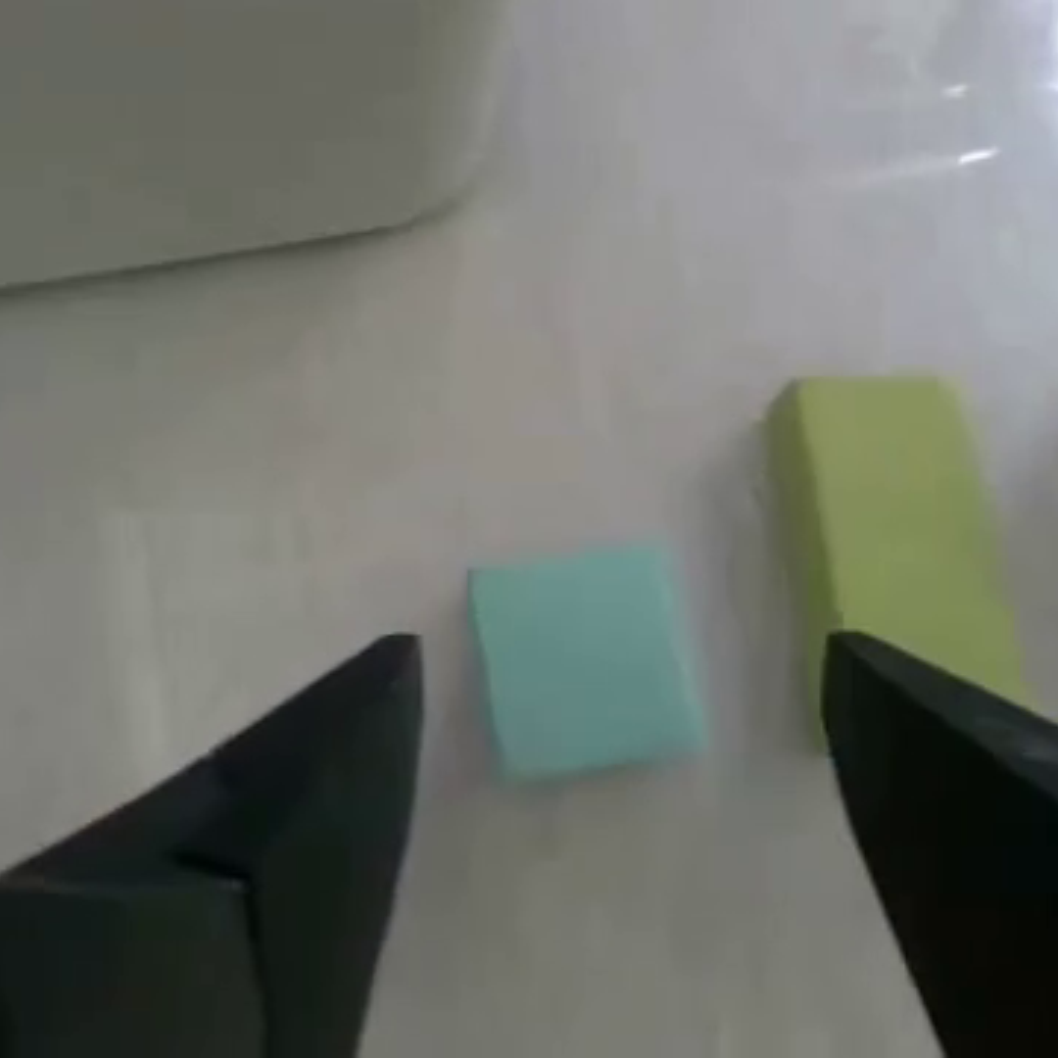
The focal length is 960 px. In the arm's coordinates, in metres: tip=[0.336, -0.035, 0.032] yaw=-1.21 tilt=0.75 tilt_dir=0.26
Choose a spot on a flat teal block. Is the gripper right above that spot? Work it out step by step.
Flat teal block: pixel (583, 659)
Spot straight below the gripper: (600, 738)
Error right in the image ≈ -0.003 m
Error up in the image ≈ 0.012 m
Image right, in the arm's axes = (cos(yaw), sin(yaw)) = (cos(-1.21), sin(-1.21)) = (0.353, -0.936)
Image up, in the arm's axes = (-sin(yaw), cos(yaw)) = (0.936, 0.353)
Move = error right * image right + error up * image up = -0.003 * (0.353, -0.936) + 0.012 * (0.936, 0.353) = (0.010, 0.007) m
New position = tip + move = (0.336, -0.035) + (0.010, 0.007) = (0.346, -0.028) m
Length of the move = sqrt(0.010^2 + 0.007^2) = 0.012 m
Lined up (within 0.02 m)? 0.012 < 0.02, so yes
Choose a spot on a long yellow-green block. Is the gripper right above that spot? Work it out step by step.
Long yellow-green block: pixel (897, 536)
Spot straight below the gripper: (600, 738)
Error right in the image ≈ 0.048 m
Error up in the image ≈ 0.032 m
Image right, in the arm's axes = (cos(yaw), sin(yaw)) = (cos(-1.21), sin(-1.21)) = (0.353, -0.936)
Image up, in the arm's axes = (-sin(yaw), cos(yaw)) = (0.936, 0.353)
Move = error right * image right + error up * image up = 0.048 * (0.353, -0.936) + 0.032 * (0.936, 0.353) = (0.047, -0.034) m
New position = tip + move = (0.336, -0.035) + (0.047, -0.034) = (0.383, -0.069) m
Length of the move = sqrt(0.047^2 + (-0.034)^2) = 0.058 m
Lined up (within 0.02 m)? 0.058 >= 0.02, so no
